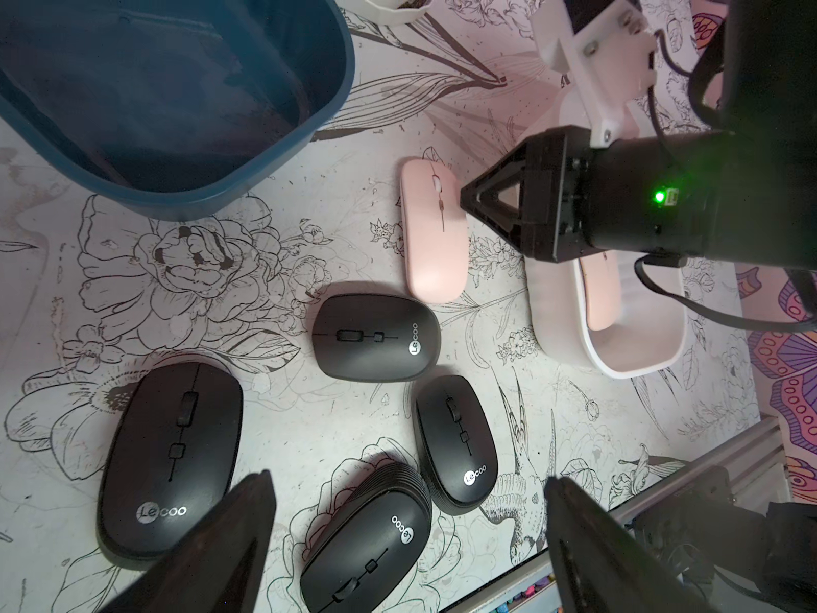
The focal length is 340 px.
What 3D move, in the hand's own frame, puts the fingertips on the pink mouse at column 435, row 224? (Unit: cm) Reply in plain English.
Estimate: 1.9 centimeters to the right, 1.4 centimeters up and 21.1 centimeters forward.
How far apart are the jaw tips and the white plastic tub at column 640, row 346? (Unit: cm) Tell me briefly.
It's 34.4 centimeters.
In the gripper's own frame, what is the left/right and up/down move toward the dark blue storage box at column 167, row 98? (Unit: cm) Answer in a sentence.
It's 15.2 centimeters to the left and 9.7 centimeters up in the gripper's frame.
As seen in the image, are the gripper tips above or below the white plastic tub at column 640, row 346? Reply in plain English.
In the image, the gripper tips are below the white plastic tub at column 640, row 346.
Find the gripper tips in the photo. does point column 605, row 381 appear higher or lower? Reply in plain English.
Point column 605, row 381 is higher in the photo.
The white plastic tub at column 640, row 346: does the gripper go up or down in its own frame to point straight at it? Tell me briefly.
The gripper should go down.
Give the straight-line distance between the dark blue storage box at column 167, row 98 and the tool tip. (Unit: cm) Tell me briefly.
It measures 25.7 centimeters.
